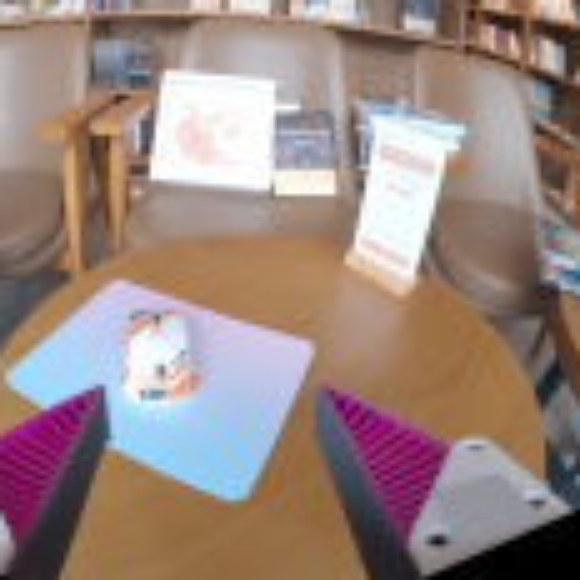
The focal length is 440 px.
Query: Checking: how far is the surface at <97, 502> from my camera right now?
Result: Its depth is about 29.4 cm.
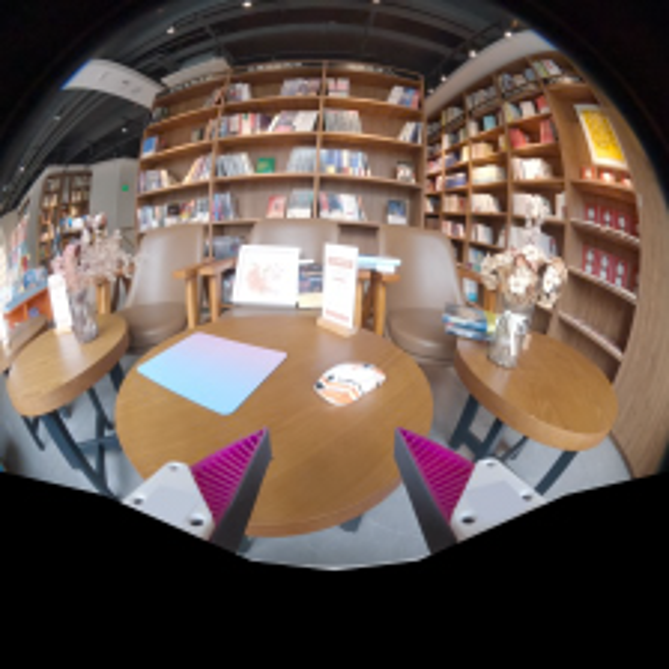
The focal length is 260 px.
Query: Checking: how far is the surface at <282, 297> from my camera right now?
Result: Its depth is about 111.7 cm.
